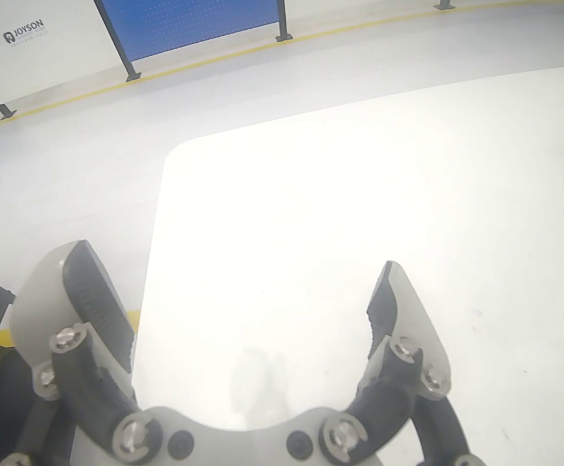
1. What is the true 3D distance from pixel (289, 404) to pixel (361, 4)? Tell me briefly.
Around 342.9 centimeters.
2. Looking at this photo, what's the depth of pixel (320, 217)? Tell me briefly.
That's 32.8 centimeters.
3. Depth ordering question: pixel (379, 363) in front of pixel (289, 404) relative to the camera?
Yes
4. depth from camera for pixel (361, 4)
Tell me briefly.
Depth: 270.4 centimeters.
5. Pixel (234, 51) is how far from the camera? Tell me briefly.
Somewhere near 268.4 centimeters.
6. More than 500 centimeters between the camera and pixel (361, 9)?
No
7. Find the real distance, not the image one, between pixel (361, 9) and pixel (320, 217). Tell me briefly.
Approximately 324.7 centimeters.
